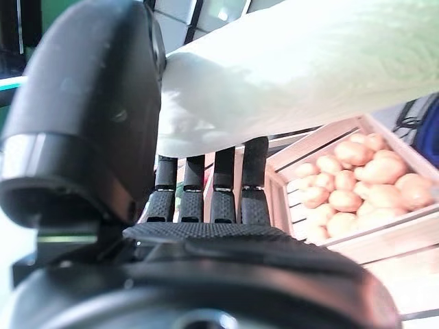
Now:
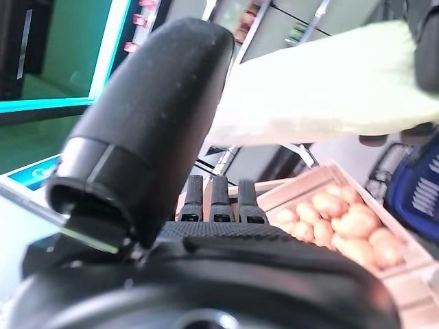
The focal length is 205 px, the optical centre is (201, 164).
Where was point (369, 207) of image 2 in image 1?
[396, 152]
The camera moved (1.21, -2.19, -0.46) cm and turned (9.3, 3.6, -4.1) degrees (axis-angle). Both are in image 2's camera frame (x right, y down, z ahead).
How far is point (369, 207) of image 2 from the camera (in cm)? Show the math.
Match in image 1: (396, 152)
Lens distortion: small
With the camera's turn undone = (396, 152) rotated by (-9.3, -3.6, 4.1) degrees = (374, 198)
Shift in y = 198 − 207 = -9 px, too small to triangulate
Estimated depth ≈ 51.2 cm
